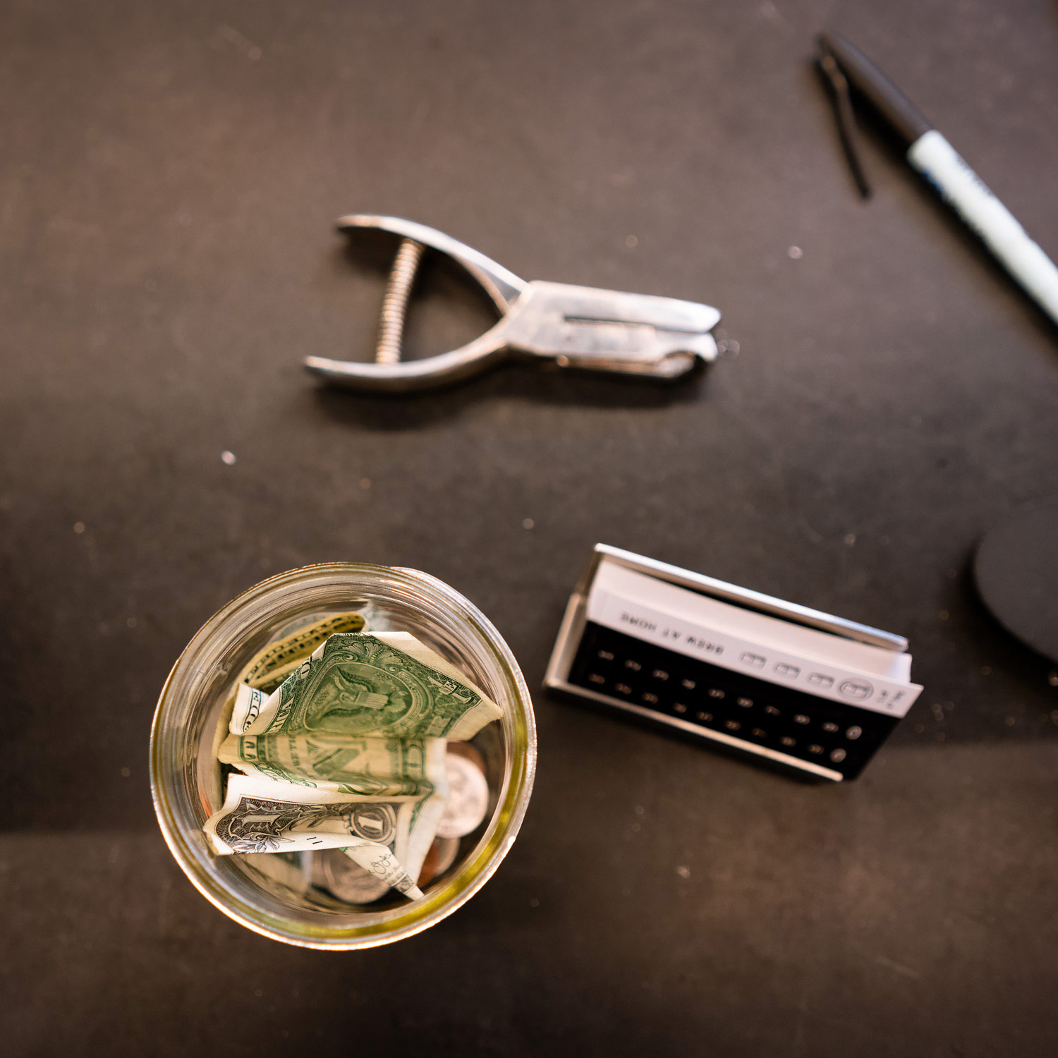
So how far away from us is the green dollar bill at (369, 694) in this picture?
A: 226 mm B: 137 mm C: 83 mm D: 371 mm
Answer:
A
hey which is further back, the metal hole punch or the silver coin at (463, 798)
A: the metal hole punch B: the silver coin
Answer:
A
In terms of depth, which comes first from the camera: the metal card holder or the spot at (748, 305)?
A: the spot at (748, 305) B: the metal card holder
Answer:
B
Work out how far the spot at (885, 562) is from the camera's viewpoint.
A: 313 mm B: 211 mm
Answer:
A
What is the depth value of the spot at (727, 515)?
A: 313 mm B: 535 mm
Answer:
A
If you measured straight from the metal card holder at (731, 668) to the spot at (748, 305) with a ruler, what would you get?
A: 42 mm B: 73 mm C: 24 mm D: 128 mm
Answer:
D
